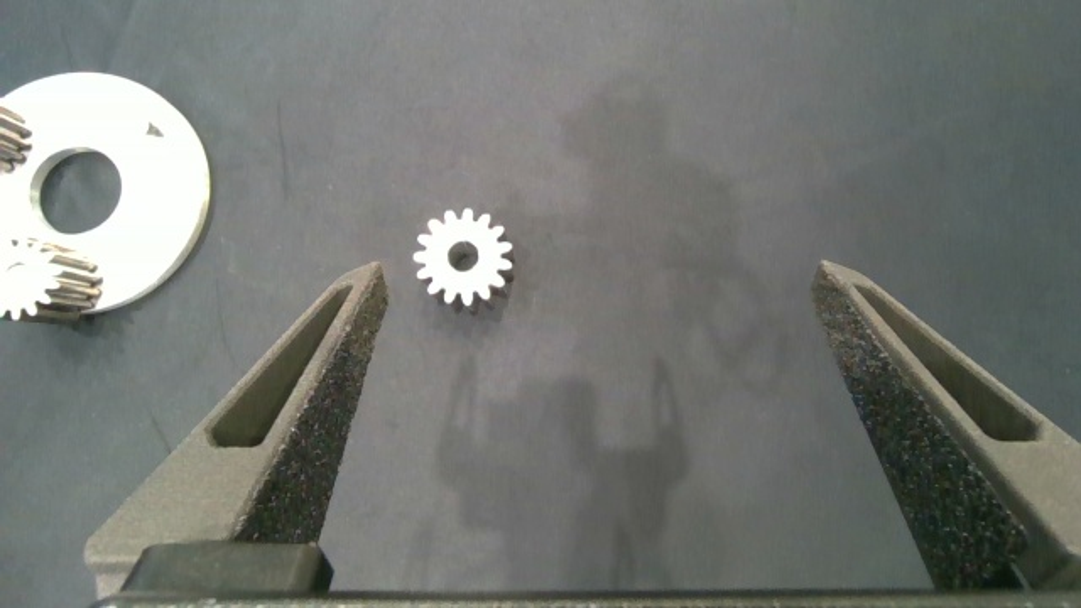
The gear near [463, 259] — how wide is it in reality?
(A) 12 mm
(B) 23 mm
(C) 48 mm
(D) 96 mm
C
